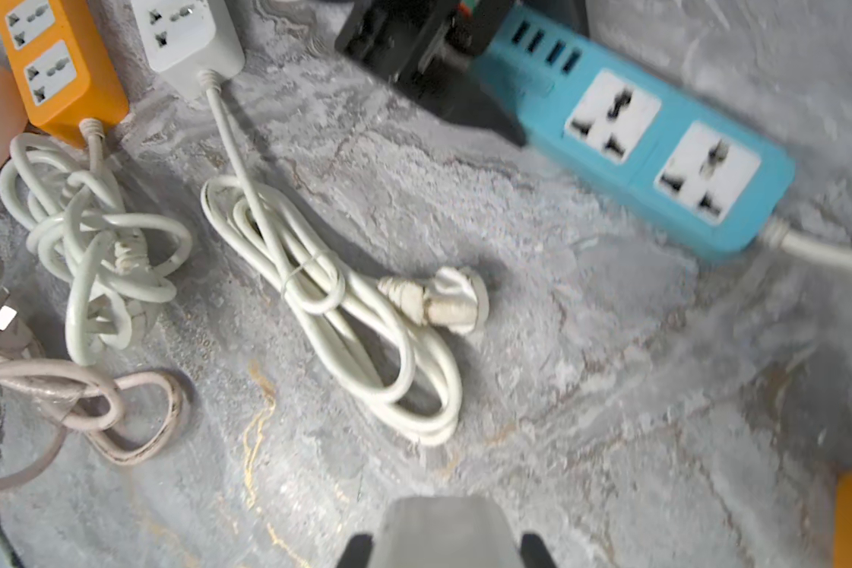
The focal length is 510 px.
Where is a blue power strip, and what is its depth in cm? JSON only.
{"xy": [541, 64], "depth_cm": 25.7}
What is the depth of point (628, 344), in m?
0.26
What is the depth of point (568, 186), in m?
0.28
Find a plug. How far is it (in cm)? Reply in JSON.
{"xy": [181, 13], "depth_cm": 32.2}
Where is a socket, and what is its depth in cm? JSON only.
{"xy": [708, 172], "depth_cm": 23.4}
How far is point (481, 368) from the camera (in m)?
0.27
